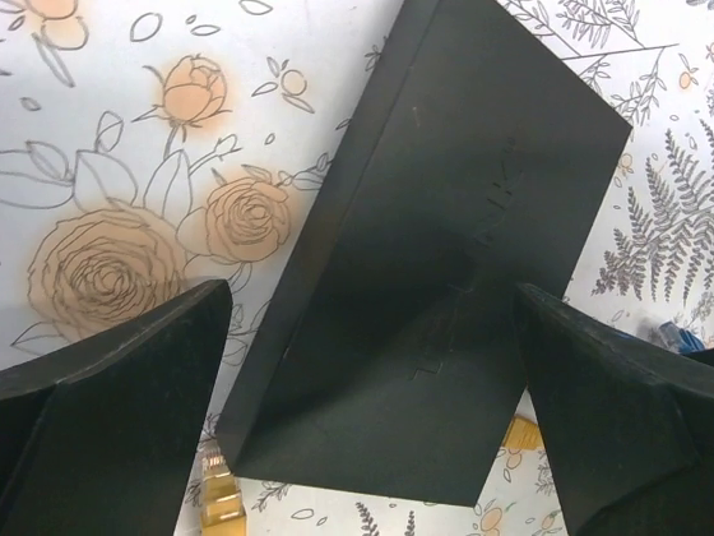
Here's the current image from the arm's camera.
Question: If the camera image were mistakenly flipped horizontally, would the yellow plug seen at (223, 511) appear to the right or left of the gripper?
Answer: Right

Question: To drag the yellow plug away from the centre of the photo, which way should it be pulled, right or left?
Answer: Left

